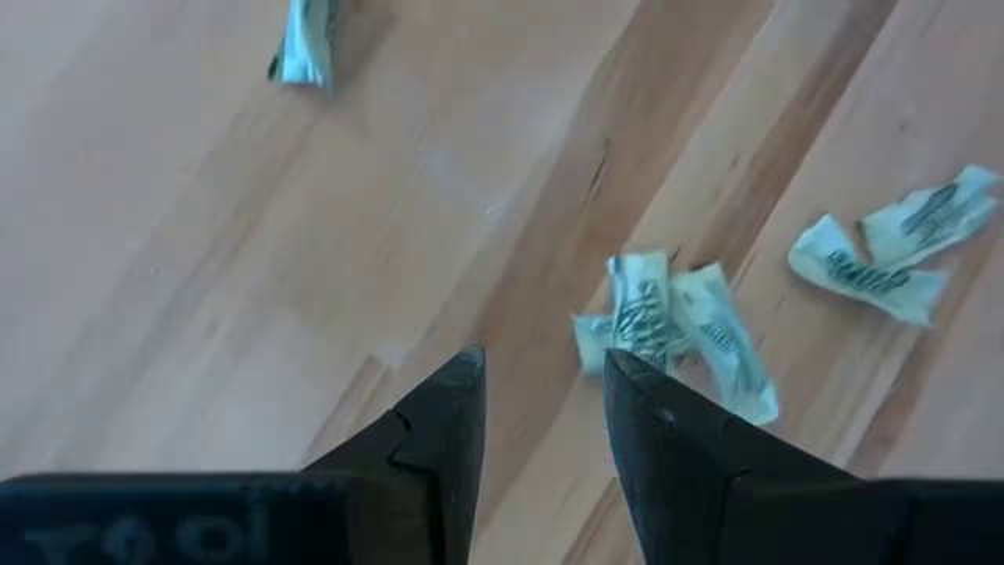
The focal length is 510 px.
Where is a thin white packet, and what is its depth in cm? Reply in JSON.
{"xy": [926, 222], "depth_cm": 20.4}
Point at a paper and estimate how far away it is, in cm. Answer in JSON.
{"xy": [901, 291], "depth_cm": 20.0}
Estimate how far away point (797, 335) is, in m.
0.201
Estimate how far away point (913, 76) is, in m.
0.207
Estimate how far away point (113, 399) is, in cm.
15.6
